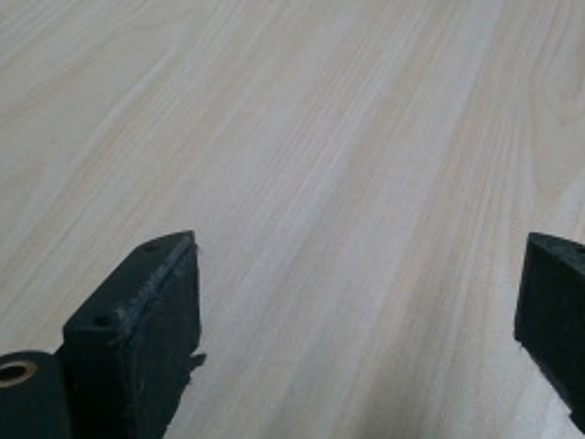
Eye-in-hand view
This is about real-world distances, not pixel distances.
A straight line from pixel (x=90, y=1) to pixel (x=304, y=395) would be 20.8 centimeters long.
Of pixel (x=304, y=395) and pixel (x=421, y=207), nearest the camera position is pixel (x=304, y=395).
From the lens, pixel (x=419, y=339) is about 14.2 centimeters away.
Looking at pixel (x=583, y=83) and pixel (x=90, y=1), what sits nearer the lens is pixel (x=583, y=83).
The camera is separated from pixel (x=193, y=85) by 20.6 centimeters.
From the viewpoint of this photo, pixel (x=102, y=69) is 21.5 centimeters away.
